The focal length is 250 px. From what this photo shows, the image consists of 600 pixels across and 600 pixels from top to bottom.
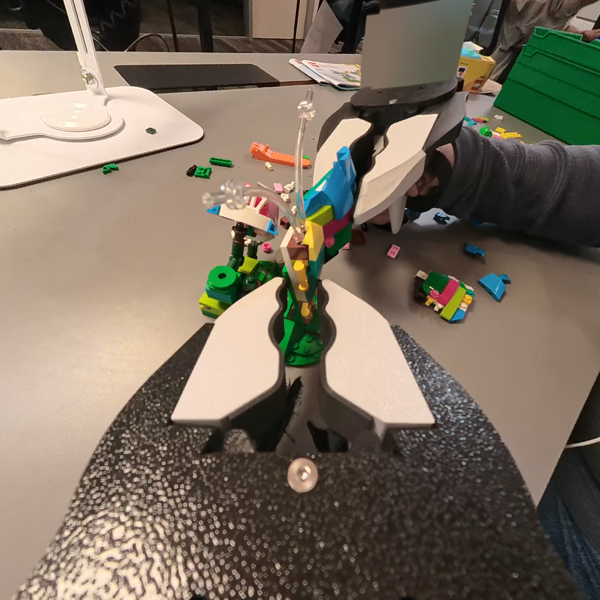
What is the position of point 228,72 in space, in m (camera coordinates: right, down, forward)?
(-0.130, -0.414, 0.458)

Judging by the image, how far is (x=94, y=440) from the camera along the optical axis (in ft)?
0.420

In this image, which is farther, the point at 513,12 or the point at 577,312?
the point at 513,12

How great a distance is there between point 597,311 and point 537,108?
1.848ft

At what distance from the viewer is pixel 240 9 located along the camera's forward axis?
3.036 m

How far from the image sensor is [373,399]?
0.068m

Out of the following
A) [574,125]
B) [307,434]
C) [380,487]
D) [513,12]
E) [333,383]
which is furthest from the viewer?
[513,12]

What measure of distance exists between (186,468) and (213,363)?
1.24 inches

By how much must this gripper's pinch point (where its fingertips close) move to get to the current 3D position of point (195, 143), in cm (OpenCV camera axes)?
(-12.7, -17.9, 16.0)

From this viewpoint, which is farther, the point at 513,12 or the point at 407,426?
the point at 513,12

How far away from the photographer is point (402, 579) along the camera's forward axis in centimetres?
3.8

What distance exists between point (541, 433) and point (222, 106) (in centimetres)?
51.1

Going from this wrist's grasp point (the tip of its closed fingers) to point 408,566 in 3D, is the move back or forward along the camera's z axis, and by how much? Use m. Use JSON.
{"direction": "back", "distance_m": 0.104}

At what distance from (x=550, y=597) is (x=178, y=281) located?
8.19 inches

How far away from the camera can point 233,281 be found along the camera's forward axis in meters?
0.146

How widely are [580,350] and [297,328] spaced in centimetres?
24.5

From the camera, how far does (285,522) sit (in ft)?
0.143

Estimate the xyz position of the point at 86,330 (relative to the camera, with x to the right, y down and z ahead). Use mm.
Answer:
(-134, 19, 159)

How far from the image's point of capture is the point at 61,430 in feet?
0.420

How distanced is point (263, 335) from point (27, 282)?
0.190 metres

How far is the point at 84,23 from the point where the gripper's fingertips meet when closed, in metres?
0.388

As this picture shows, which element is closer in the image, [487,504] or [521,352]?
[487,504]

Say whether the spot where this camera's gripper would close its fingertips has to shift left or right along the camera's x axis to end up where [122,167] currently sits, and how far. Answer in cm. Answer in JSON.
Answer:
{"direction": "left", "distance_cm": 18.1}

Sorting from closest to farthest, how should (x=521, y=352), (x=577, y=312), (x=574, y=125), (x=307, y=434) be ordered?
(x=307, y=434)
(x=521, y=352)
(x=577, y=312)
(x=574, y=125)

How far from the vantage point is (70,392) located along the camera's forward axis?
0.138m

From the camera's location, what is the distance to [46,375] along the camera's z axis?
0.463 feet

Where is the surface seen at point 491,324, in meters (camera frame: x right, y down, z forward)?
(0.162, 0.021, 0.214)
